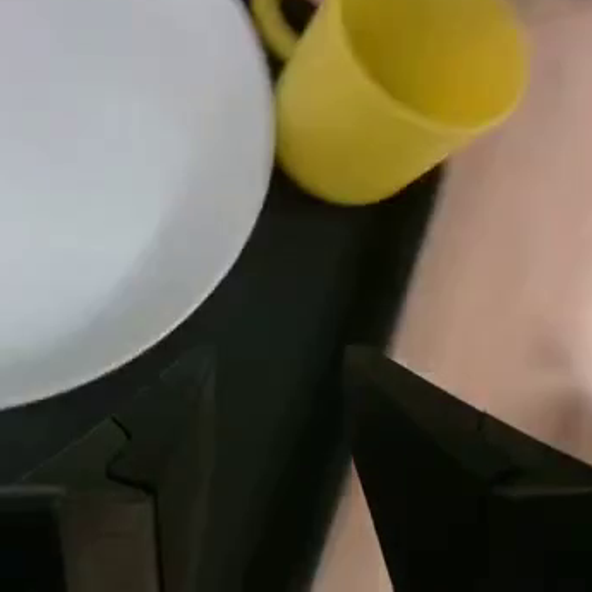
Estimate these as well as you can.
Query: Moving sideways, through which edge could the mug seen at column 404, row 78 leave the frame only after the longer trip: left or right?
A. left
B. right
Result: A
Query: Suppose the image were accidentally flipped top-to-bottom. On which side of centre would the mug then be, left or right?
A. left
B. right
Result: B
